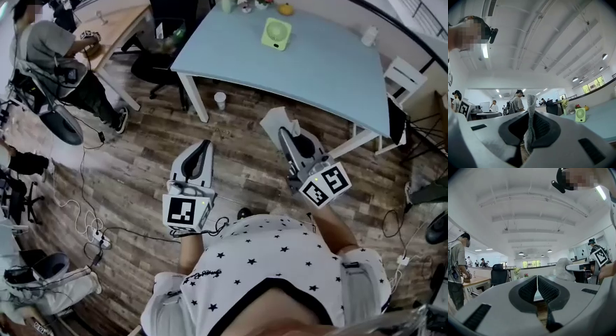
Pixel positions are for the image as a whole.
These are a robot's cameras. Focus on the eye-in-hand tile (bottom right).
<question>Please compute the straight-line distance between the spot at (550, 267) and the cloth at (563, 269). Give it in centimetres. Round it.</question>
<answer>I'd say 121 cm.</answer>
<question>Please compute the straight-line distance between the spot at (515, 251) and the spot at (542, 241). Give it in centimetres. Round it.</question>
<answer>I'd say 424 cm.</answer>
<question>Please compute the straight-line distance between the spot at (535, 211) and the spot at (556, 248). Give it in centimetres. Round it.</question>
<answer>I'd say 483 cm.</answer>
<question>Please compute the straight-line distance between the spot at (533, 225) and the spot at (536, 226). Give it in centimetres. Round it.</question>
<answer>I'd say 24 cm.</answer>
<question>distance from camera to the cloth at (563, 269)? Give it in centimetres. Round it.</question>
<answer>The depth is 19 cm.</answer>
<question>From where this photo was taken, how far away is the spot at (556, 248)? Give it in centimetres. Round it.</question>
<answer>It's 569 cm away.</answer>
